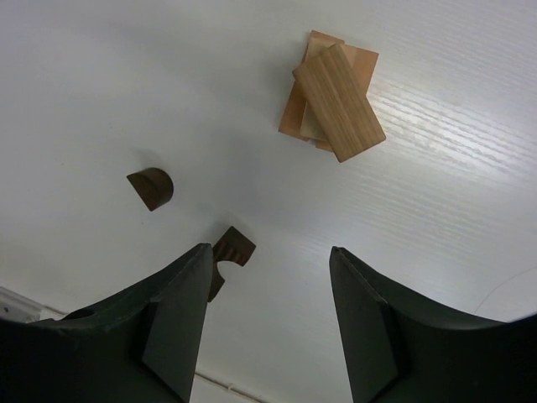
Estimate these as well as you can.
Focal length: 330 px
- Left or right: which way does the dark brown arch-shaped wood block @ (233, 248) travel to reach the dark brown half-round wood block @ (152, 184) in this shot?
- Left.
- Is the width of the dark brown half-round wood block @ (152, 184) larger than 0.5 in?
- Yes.
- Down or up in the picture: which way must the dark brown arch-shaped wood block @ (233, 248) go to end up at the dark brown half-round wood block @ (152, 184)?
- Up.
